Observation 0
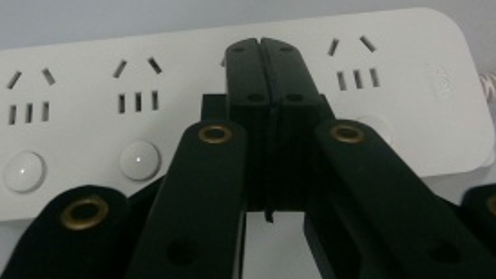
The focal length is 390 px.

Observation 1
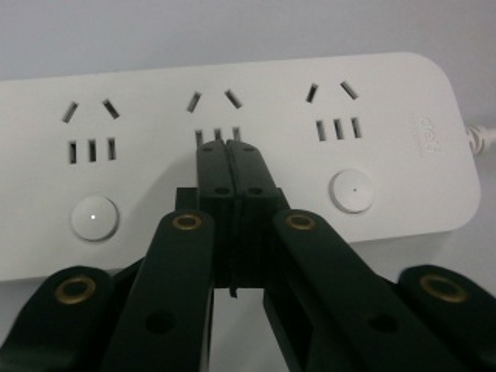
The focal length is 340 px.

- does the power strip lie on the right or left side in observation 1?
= left
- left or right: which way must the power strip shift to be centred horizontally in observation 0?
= right
